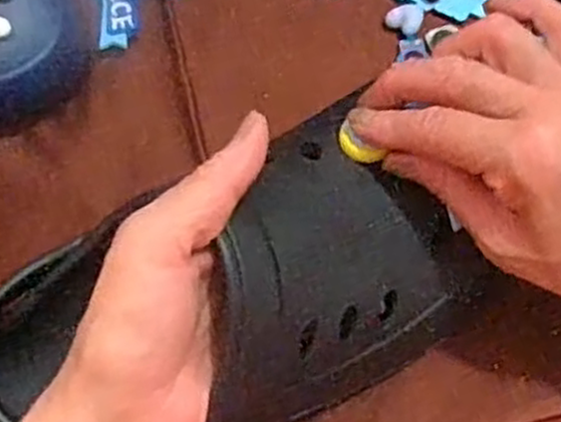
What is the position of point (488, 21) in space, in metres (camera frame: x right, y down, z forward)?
(0.080, -0.072, 0.291)

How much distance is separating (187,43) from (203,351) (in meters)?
0.189

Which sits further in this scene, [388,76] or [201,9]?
[201,9]

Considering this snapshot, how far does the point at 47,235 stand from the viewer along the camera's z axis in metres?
0.395

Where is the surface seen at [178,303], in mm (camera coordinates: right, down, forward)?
(-33, 30, 264)

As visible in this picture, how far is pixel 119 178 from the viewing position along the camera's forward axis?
0.401 m

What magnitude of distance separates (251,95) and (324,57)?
1.74 inches

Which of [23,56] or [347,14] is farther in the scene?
[347,14]

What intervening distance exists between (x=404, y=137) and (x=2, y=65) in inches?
7.60

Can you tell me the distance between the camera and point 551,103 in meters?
0.266

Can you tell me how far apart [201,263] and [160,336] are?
2.9cm

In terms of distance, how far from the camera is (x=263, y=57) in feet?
1.351

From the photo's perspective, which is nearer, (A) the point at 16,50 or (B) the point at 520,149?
(B) the point at 520,149

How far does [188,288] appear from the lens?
0.267 meters

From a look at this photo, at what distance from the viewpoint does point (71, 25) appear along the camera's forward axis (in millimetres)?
409

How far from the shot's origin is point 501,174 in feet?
0.871

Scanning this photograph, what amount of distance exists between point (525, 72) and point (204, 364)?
158 mm

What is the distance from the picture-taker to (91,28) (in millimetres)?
410

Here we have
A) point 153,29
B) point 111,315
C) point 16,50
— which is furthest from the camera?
point 153,29

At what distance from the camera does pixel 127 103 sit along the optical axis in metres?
0.408

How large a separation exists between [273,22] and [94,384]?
9.04 inches

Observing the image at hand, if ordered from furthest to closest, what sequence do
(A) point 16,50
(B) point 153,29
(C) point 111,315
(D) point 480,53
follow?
(B) point 153,29 → (A) point 16,50 → (D) point 480,53 → (C) point 111,315

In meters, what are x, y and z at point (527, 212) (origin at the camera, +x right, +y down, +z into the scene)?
(0.086, 0.001, 0.267)
